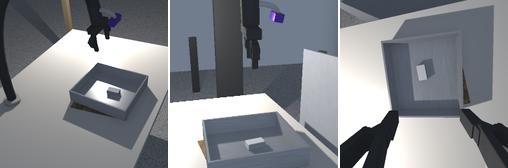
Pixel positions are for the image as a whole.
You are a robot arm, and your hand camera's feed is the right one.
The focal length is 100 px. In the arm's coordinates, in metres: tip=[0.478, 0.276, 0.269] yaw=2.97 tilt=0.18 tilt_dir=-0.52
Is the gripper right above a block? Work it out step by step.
Block: pixel (422, 72)
Where the gripper would land: (435, 76)
Error right in the picture ≈ -0.052 m
Error up in the picture ≈ 0.020 m
Picture right, in the arm's axes = (cos(yaw), sin(yaw)) = (cos(2.97), sin(2.97)) = (-0.985, 0.171)
Picture up, in the arm's axes = (-sin(yaw), cos(yaw)) = (-0.171, -0.985)
Move = error right × picture right + error up × picture up = -0.052 × (-0.985, 0.171) + 0.020 × (-0.171, -0.985) = (0.048, -0.029) m
Goal = tip + move = (0.478, 0.276) + (0.048, -0.029) = (0.526, 0.247) m
Distance to move = √(0.048² + (-0.029)²) = 0.056 m
Lined up (within 0.02 m)? 0.056 ≥ 0.02, so no
